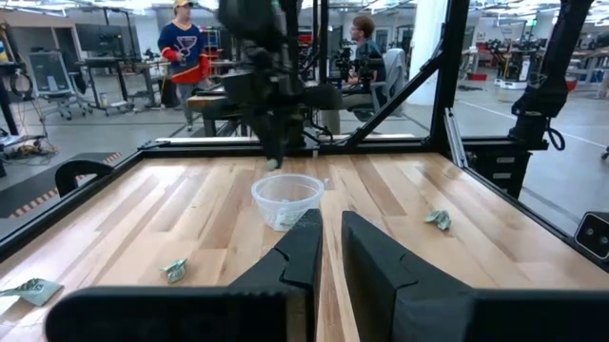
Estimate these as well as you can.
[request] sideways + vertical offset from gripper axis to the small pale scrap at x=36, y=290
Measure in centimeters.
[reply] left 29.9 centimeters, then down 17.2 centimeters
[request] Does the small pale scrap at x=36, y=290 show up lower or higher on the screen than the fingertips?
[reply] lower
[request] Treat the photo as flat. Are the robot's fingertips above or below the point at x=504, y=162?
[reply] below
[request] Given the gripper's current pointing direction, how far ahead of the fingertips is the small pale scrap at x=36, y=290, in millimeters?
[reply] about 166 millimeters
